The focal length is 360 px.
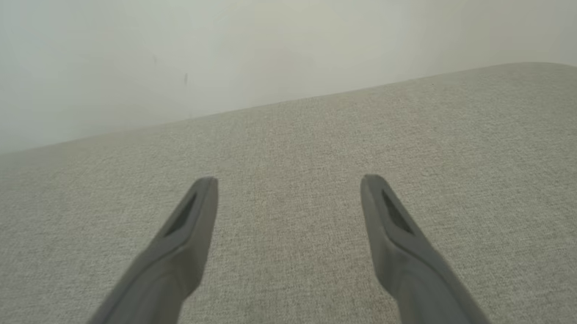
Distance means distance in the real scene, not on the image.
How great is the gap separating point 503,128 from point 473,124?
0.074 ft

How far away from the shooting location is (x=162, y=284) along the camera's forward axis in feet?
0.250

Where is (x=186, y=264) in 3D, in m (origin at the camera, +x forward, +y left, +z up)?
(0.086, 0.024, -0.025)

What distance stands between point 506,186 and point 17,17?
61.3cm

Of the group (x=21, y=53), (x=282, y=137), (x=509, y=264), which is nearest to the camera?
(x=509, y=264)

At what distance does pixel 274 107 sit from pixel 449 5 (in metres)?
0.313

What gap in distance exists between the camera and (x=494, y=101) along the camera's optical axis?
0.320m

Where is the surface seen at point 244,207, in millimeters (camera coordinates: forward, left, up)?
(232, 28, -30)

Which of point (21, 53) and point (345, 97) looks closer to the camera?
point (345, 97)

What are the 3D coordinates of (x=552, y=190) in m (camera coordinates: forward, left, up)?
(0.206, -0.159, -0.017)

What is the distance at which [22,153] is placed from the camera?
1.306ft

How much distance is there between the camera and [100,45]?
20.35 inches

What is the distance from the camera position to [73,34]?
508 millimetres

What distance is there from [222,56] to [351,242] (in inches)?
16.16

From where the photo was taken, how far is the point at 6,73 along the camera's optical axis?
0.531 meters

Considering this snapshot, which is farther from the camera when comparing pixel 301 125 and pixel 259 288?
pixel 301 125

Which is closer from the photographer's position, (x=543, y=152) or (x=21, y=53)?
(x=543, y=152)

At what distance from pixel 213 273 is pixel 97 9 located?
0.459m

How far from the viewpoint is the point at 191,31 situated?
0.512 m

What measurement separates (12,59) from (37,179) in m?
0.312

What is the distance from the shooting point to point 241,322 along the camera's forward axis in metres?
0.164

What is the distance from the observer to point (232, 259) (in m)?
0.196

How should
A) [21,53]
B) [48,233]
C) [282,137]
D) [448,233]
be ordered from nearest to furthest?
[448,233], [48,233], [282,137], [21,53]
